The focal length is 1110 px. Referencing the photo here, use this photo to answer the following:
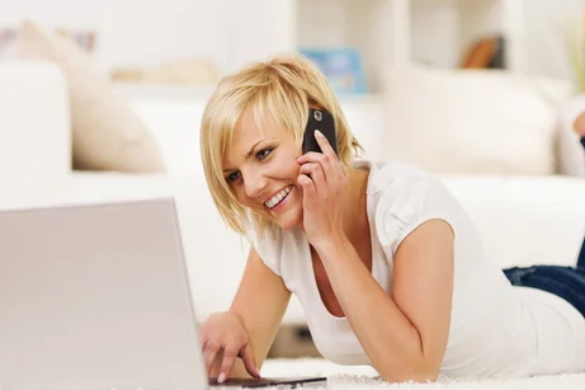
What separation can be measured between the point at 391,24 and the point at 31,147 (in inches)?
96.7

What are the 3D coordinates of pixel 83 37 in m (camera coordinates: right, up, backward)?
(-0.85, 0.64, -4.55)

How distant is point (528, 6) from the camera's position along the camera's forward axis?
5012 millimetres

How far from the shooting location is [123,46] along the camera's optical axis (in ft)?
15.2

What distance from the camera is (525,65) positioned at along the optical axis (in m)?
4.91

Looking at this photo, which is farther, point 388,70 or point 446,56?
point 446,56

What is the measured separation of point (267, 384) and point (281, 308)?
235 mm

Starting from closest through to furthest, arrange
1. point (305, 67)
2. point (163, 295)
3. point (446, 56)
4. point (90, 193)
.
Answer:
point (163, 295) → point (305, 67) → point (90, 193) → point (446, 56)

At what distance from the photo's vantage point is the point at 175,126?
125 inches

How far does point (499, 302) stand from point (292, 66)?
456mm

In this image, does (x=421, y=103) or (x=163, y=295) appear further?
(x=421, y=103)

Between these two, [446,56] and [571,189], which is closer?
[571,189]

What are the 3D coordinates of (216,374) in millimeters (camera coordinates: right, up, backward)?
(-106, -248, -1546)

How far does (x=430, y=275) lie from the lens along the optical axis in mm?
1411

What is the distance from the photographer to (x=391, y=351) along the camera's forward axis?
140 centimetres

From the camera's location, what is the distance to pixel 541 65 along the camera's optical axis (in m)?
4.95

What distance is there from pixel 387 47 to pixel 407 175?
10.3ft

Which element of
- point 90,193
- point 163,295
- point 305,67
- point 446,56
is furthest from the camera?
point 446,56

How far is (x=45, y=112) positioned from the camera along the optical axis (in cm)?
245

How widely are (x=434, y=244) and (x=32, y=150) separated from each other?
48.7 inches

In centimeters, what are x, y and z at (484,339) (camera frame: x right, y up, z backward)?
(27, -21, -158)

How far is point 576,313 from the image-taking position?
1.72 m

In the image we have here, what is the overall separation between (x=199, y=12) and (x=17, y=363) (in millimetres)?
3415
